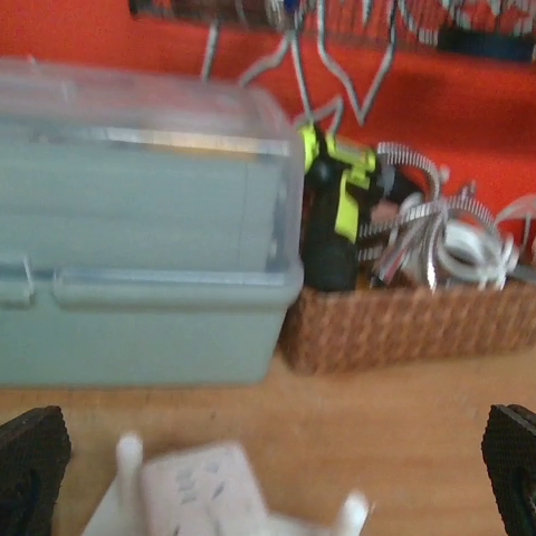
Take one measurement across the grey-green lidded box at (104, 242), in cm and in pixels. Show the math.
Actual span ≈ 25.1 cm
Edge pixels: (104, 70), (104, 384)
Span in pixels = 384 - 70 = 314 px
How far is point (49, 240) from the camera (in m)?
0.276
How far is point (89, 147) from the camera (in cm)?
25.5
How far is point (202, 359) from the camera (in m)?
0.339
